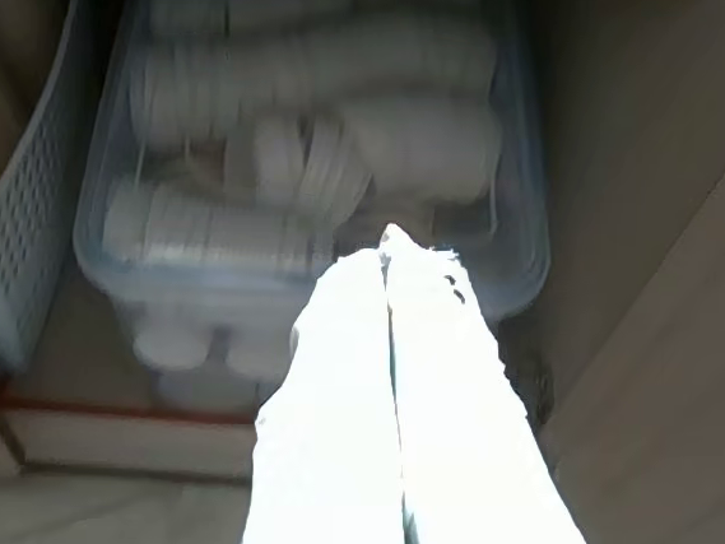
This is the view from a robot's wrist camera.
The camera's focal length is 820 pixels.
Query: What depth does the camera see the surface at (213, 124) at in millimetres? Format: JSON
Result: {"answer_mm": 612}
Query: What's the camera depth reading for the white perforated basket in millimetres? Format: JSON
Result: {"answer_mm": 589}
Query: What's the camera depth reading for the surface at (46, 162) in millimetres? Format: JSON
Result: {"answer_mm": 617}
